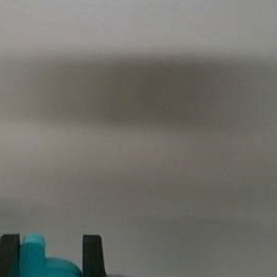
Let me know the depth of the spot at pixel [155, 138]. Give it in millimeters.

~183 millimeters.

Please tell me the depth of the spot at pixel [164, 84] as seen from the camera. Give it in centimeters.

~17.5 centimeters.

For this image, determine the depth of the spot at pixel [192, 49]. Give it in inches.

~6.7 inches.

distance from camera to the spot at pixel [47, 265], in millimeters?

~148 millimeters.

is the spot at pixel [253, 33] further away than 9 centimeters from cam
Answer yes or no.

Yes.

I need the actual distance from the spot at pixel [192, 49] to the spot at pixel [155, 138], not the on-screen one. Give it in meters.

~0.042 meters.

